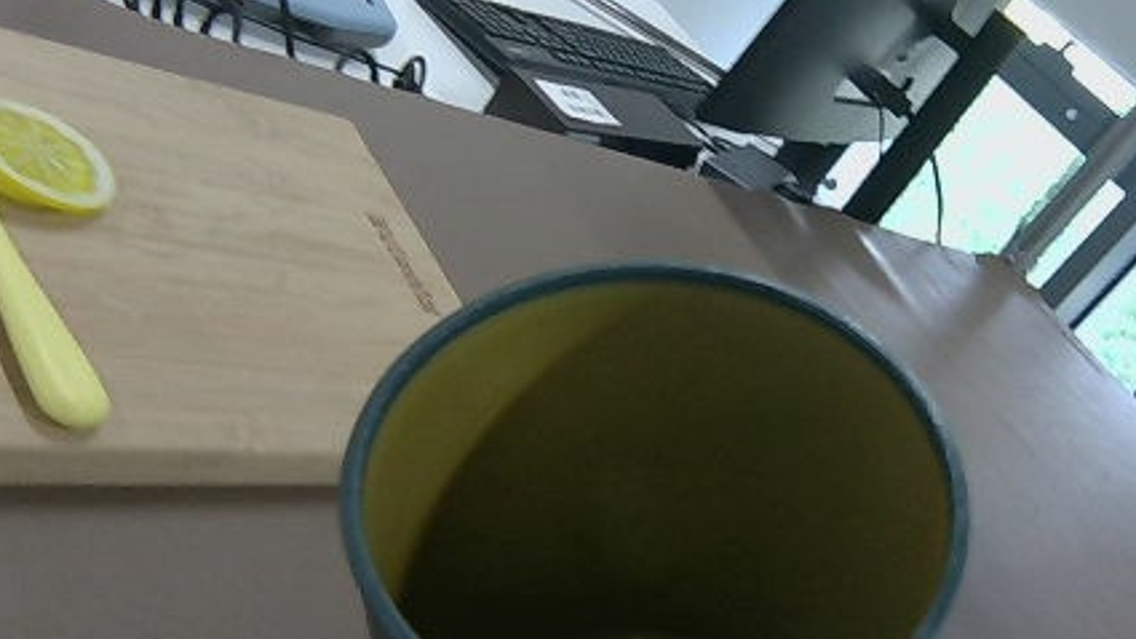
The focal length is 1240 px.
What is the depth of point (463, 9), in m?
1.229
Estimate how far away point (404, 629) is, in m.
0.140
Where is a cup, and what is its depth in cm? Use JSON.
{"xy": [656, 514], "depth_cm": 21.5}
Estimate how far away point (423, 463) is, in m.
0.185
